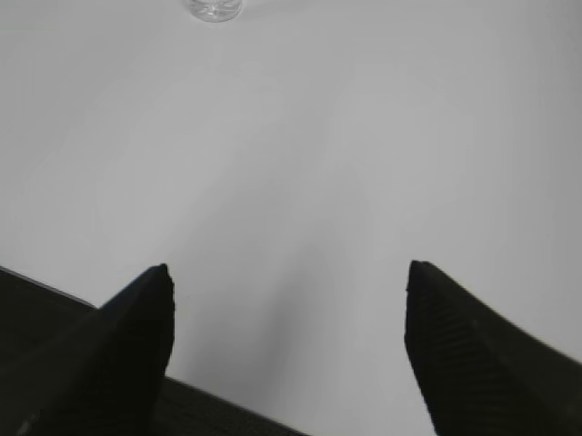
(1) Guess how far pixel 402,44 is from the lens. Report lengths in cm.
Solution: 51.3
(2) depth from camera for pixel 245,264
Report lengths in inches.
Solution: 14.1
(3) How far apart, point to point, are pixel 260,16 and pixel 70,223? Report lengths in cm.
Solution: 30.5
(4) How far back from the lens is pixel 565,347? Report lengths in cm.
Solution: 35.8
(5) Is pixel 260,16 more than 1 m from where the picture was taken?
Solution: No
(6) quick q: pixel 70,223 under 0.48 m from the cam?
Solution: Yes
